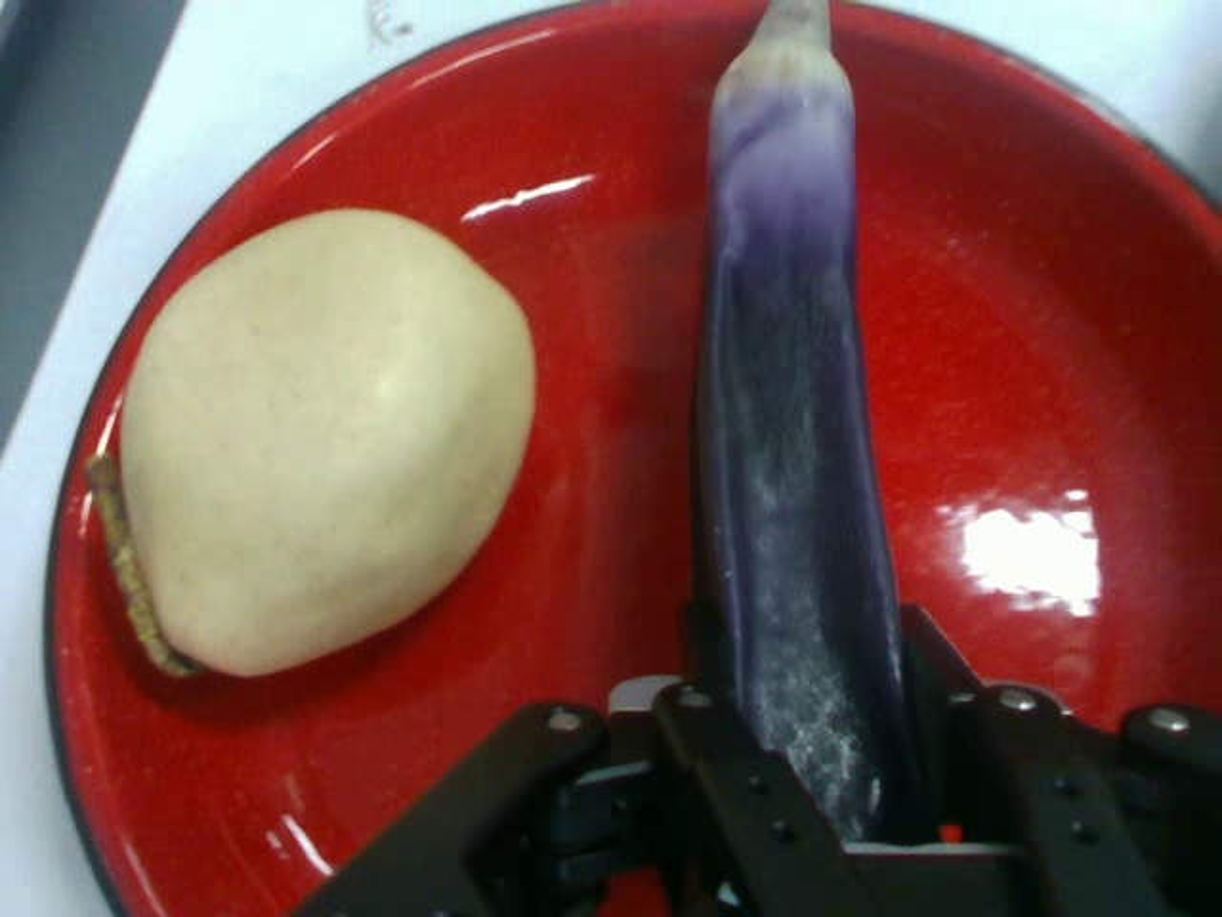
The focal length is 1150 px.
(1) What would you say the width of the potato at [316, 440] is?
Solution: Around 8.5 centimetres, I'd say.
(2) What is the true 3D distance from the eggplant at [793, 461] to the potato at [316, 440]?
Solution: I get 8.0 centimetres.
